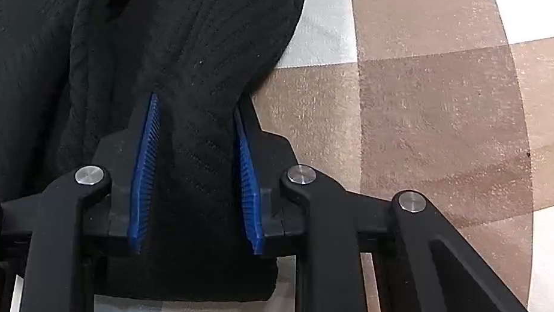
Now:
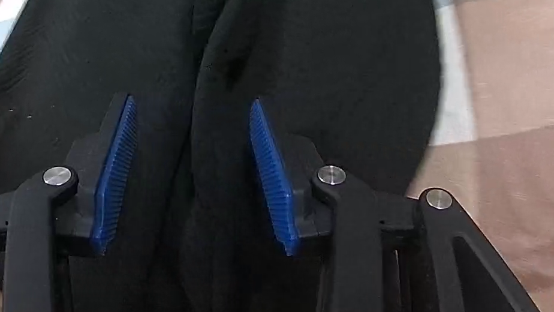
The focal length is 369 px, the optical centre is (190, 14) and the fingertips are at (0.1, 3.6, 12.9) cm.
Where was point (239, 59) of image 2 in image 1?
out of view
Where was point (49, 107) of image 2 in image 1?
out of view
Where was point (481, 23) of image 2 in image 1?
out of view
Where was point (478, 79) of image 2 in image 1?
[365, 5]
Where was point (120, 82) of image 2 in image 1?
[24, 12]
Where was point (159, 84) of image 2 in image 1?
[53, 7]
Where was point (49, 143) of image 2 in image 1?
out of view
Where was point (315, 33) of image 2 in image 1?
out of view
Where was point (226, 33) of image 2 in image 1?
out of view
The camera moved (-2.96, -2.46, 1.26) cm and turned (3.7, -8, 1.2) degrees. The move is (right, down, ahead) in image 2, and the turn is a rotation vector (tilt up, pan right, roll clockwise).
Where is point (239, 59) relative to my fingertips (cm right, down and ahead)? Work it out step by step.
Match in image 1: out of view, so can't triangulate
Estimated depth ≈ 17.4 cm
Right of the camera = (x - centre x) × depth / focal length = (239 - 190) × 17.4 / 369 = 2.3 cm
Down from the camera = (y - centre y) × depth / focal length = (59 - 14) × 17.4 / 369 = 2.1 cm
From the fingertips = (right, down, depth) - fingertips = (2.3, 2.1, 17.4) - (0.1, 3.6, 12.9) = (2.2, -1.5, 4.5) cm
Is that point where the fingertips would close? no
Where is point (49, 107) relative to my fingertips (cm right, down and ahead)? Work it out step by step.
Match in image 1: out of view, so can't triangulate
Estimated depth ≈ 21.9 cm
Right of the camera ≈ -9.1 cm
Down from the camera ≈ 5.9 cm
From the fingertips = (right, down, depth) - fingertips = (-9.1, 5.9, 21.9) - (0.1, 3.6, 12.9) = (-9.2, 2.3, 9.0) cm
Is that point where the fingertips would close? no
